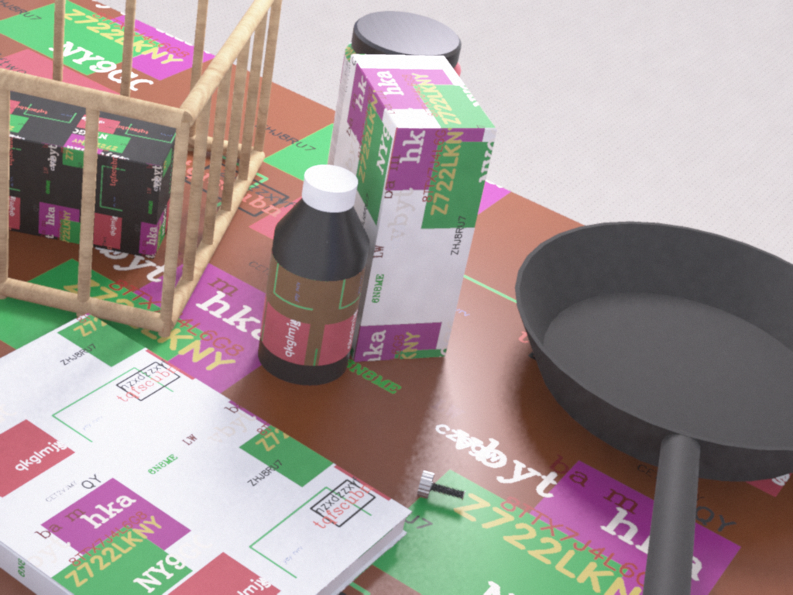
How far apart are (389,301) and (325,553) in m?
0.191

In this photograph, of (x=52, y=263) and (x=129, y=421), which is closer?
(x=129, y=421)

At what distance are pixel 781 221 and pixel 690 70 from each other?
2.068ft

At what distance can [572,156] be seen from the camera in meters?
2.649

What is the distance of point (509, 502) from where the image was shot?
0.778m

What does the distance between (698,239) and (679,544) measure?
13.79 inches

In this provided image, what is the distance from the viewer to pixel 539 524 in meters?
0.767

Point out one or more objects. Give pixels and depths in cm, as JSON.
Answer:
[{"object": "bottle", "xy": [314, 281], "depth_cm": 79.3}]

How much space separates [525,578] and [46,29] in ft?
2.228

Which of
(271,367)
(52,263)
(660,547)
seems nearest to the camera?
(660,547)

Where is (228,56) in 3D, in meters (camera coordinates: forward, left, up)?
(0.838, 0.100, 0.143)

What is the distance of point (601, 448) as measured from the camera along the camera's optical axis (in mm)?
831

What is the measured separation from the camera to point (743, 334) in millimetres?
953

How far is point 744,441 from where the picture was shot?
85.4cm

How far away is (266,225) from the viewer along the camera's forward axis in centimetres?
97.5

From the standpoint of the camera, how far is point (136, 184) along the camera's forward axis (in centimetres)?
88.8

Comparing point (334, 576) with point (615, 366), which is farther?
point (615, 366)

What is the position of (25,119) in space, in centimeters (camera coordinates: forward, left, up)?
(90.0, 23.7, 11.4)
